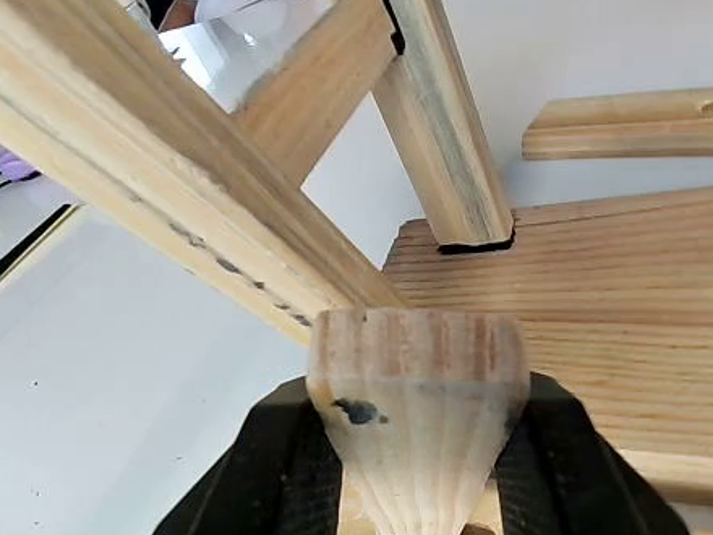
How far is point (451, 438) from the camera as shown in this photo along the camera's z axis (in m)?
0.08

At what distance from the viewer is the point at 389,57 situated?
0.618 feet

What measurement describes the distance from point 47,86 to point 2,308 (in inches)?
19.02

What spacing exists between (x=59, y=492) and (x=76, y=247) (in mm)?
300

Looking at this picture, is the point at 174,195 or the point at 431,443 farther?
the point at 174,195

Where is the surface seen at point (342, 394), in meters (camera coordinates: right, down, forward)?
(-0.002, 0.019, 0.071)

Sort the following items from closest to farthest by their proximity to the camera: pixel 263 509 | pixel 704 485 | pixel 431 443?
pixel 263 509
pixel 431 443
pixel 704 485

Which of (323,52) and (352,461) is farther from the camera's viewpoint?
(323,52)

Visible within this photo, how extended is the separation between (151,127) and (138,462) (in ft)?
0.74

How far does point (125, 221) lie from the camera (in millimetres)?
112

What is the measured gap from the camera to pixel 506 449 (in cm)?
7.8

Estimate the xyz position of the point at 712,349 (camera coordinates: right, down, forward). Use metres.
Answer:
(0.121, 0.027, 0.155)

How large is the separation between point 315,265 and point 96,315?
0.34 meters

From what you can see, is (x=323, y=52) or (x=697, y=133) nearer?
(x=323, y=52)

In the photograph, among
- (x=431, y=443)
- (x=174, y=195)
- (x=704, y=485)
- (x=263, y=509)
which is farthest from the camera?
(x=704, y=485)

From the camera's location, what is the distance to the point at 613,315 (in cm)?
18.0

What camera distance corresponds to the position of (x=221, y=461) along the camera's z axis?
66mm

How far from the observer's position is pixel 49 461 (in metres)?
0.29

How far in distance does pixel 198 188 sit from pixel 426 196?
0.471ft

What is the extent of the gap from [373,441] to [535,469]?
28mm

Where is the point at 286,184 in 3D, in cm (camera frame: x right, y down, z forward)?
(-1.6, -1.8, 11.9)

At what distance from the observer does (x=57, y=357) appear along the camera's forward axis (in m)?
0.38

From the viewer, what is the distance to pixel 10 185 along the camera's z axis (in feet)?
2.50
